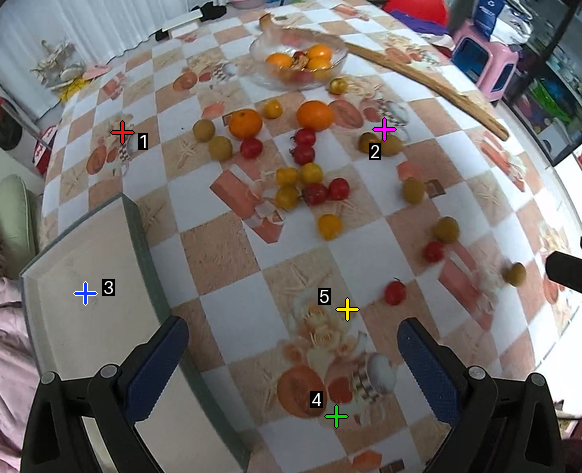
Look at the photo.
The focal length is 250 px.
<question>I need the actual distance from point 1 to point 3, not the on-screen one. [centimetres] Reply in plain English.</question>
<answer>Roughly 22.9 cm.</answer>
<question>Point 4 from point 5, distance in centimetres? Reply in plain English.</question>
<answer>Best guess: 10.0 cm.</answer>
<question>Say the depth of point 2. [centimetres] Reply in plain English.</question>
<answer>Its depth is about 26.4 cm.</answer>
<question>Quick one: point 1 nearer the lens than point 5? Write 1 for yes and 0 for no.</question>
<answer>0</answer>
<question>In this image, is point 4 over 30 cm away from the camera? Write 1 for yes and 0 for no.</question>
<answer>0</answer>
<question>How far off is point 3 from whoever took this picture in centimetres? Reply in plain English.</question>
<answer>About 20.6 cm.</answer>
